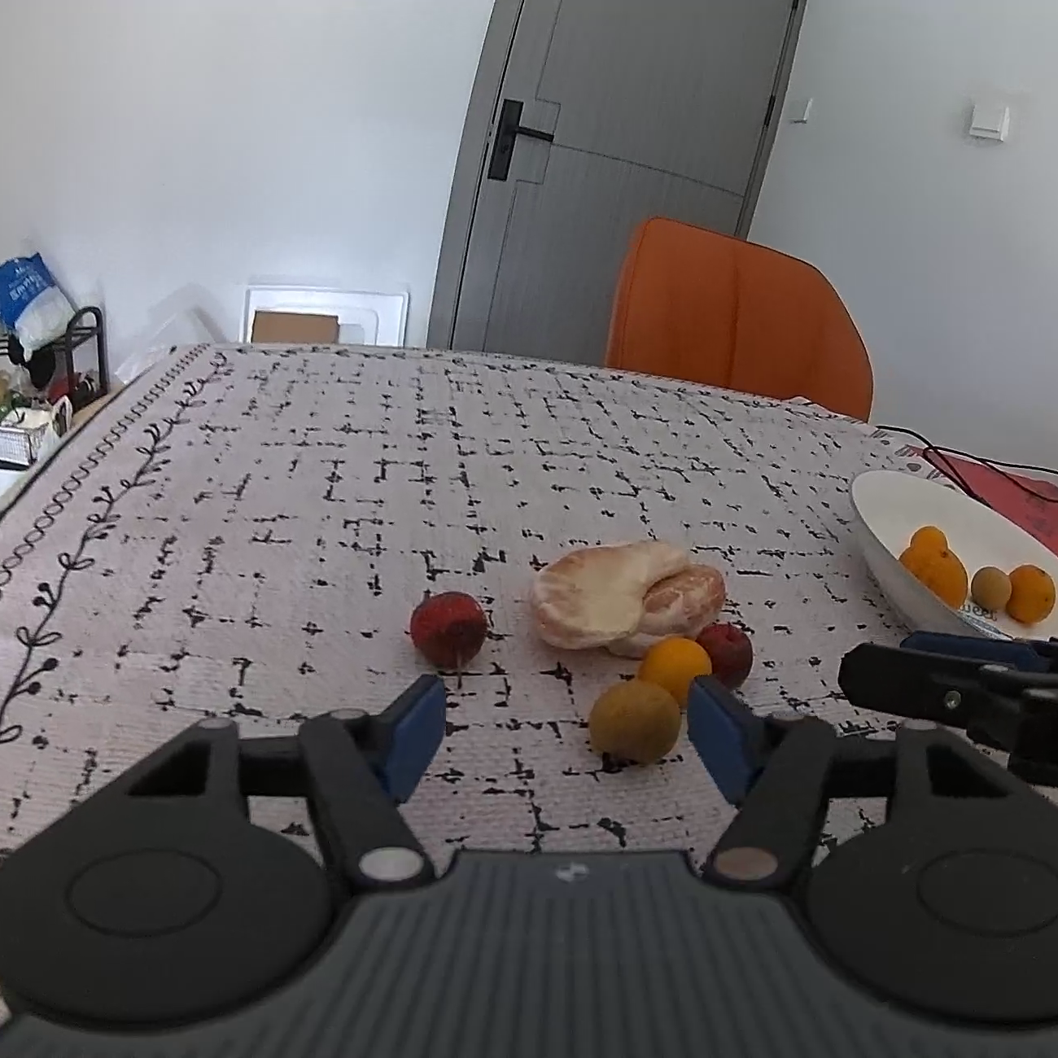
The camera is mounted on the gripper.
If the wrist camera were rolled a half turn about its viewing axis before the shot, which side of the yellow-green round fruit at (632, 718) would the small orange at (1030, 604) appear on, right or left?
Left.
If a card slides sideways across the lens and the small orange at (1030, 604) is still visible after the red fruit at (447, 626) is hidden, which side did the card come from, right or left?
Left.
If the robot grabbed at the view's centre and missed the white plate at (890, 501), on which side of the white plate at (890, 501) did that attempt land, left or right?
Left.
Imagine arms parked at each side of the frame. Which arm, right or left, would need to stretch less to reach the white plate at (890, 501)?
Right.
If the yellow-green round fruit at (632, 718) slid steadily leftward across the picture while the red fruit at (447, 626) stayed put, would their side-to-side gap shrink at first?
Yes.
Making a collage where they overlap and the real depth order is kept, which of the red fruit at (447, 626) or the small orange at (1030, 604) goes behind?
The small orange.
